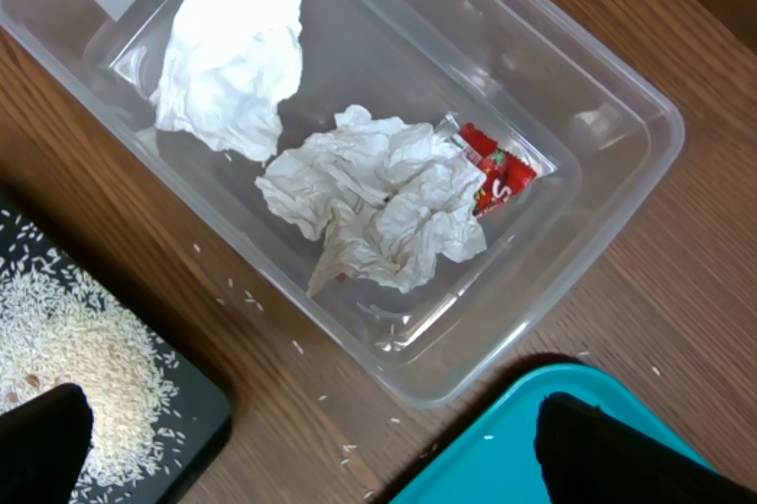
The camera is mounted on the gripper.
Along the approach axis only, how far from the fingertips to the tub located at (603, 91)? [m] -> 0.170 m.
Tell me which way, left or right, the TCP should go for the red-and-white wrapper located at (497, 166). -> Right.
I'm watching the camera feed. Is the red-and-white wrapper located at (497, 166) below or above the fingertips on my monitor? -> Above.
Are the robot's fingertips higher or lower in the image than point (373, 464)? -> Higher.
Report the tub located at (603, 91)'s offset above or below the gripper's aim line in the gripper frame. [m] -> 0.039 m up.
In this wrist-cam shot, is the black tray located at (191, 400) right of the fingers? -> No.
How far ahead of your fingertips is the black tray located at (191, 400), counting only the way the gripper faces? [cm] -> 17.3 cm.
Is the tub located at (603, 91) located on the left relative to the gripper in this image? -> No.
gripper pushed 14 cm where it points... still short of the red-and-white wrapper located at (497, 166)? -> Yes.
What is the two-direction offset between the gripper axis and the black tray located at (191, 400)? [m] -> 0.085 m to the left and 0.167 m down.
